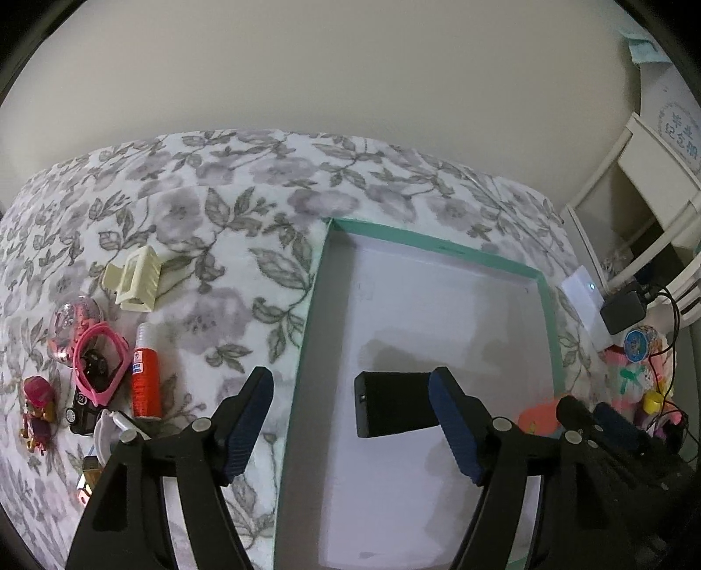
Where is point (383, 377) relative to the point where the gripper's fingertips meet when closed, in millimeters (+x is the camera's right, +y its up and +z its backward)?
(21, -13, -31)

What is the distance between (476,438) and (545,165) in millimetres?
504

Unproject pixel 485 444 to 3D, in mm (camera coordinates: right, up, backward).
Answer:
(42, -44, -67)

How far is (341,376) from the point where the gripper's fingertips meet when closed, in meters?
0.06

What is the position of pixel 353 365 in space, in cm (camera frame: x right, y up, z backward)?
(0.3, -4.7, -19.3)

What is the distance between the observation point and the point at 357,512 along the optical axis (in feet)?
0.47

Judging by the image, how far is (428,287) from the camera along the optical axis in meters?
0.23

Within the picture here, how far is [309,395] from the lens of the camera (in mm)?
178

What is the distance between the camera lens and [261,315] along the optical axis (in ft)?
0.66

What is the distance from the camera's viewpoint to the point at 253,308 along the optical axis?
0.20 metres

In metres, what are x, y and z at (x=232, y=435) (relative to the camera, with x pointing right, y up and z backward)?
(-0.035, -0.041, -0.069)

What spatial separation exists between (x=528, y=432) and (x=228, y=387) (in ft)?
0.78

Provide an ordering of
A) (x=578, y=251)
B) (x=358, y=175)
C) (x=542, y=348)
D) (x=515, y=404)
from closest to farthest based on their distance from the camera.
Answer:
(x=515, y=404), (x=542, y=348), (x=358, y=175), (x=578, y=251)

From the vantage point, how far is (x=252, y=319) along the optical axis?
19.9cm

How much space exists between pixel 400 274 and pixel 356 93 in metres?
0.27

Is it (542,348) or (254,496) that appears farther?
(542,348)

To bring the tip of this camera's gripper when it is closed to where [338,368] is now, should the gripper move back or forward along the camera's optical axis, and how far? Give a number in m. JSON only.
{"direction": "forward", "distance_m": 0.060}

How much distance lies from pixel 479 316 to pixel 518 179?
333 mm

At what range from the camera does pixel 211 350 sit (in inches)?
7.19

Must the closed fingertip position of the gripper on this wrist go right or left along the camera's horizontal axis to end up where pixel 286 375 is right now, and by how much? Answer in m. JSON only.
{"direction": "left", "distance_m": 0.045}

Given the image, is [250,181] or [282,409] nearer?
[282,409]

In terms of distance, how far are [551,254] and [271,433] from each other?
404mm

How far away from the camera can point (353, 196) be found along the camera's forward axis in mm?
276

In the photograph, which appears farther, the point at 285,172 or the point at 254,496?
the point at 285,172

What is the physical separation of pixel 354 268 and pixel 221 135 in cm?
29.8

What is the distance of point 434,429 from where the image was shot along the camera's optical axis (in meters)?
0.18

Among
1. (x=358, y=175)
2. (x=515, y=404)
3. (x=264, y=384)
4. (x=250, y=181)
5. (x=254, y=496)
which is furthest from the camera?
(x=358, y=175)
